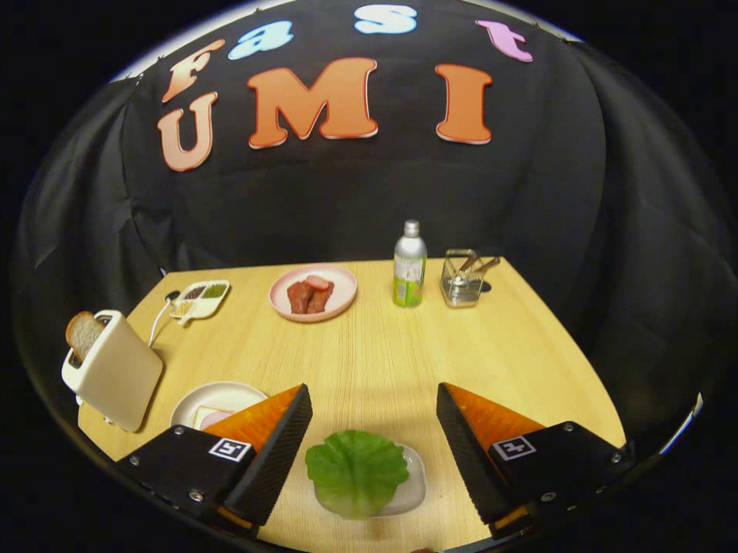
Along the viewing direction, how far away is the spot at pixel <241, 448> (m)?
0.063 m
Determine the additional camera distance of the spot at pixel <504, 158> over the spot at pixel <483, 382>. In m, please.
0.175 m
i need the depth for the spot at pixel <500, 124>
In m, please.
0.466 m
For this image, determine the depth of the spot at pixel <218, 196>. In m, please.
0.682 m
